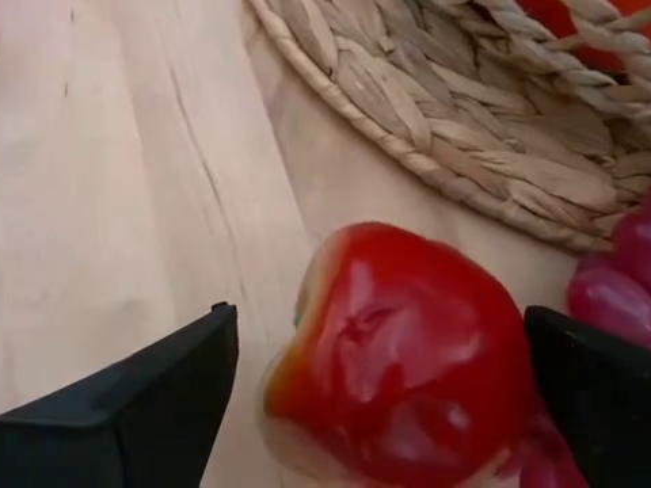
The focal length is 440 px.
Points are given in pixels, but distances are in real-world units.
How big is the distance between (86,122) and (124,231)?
0.149ft

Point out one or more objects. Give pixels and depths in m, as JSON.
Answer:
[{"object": "red pepper", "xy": [404, 357], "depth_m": 0.087}, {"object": "counter", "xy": [79, 175], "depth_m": 0.153}]

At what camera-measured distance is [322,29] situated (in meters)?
0.164

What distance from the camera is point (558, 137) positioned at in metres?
0.154

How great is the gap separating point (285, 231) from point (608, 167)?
0.115 meters

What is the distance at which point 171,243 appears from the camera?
14.7 centimetres

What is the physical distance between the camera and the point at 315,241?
0.150 m

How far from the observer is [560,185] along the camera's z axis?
14.6cm

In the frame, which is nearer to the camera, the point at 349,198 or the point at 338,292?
the point at 338,292

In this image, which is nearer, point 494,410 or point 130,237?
point 494,410

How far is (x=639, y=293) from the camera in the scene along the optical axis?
102mm

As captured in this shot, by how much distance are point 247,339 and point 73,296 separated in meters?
0.055

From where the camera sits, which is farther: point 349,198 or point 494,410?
point 349,198

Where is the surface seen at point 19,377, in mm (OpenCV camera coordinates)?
(-88, 39, 130)

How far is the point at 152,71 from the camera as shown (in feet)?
0.555

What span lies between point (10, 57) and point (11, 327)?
10.2 cm

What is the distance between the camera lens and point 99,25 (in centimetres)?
17.5

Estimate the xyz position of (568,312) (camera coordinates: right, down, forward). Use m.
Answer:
(0.063, 0.018, 0.111)
